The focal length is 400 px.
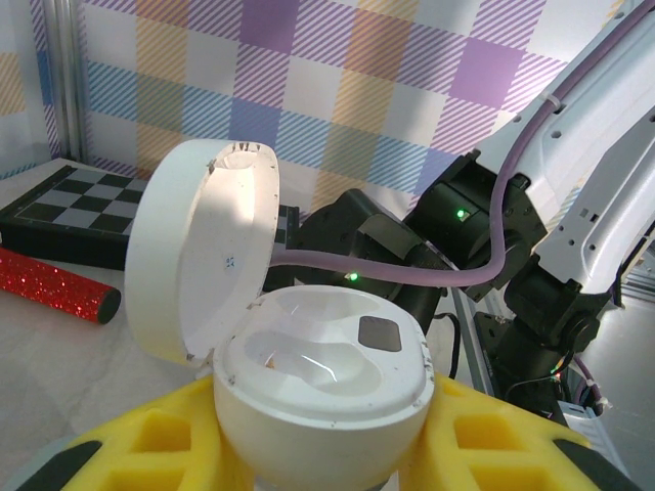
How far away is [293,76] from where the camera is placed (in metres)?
0.669

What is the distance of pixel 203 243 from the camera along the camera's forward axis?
0.098 meters

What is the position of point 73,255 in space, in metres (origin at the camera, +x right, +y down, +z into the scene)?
(-0.296, 0.010, 0.475)

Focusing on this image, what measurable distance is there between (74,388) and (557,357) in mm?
475

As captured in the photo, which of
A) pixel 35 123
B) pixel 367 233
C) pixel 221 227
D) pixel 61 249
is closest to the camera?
pixel 221 227

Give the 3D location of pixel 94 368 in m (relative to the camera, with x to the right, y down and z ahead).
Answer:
(-0.207, 0.111, 0.363)

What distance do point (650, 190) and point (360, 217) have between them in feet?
0.905

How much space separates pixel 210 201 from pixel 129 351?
0.354m

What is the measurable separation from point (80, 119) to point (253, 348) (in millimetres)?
833

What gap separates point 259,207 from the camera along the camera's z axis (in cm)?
11.7

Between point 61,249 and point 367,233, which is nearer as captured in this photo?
point 367,233

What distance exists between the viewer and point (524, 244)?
26.9 centimetres

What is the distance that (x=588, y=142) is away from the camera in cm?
26.7

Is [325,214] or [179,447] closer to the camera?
[179,447]

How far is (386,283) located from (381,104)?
495mm

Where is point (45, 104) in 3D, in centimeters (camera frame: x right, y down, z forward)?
(-48.1, -24.7, 69.2)

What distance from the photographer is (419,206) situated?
1.016 ft

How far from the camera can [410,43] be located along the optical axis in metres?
0.622

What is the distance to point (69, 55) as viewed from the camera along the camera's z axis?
677 mm

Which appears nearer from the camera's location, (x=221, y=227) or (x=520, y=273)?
(x=221, y=227)

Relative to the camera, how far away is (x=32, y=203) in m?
0.494

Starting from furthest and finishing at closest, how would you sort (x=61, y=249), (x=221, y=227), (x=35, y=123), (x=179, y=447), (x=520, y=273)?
(x=35, y=123), (x=61, y=249), (x=520, y=273), (x=221, y=227), (x=179, y=447)

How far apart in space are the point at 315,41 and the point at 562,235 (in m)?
0.471
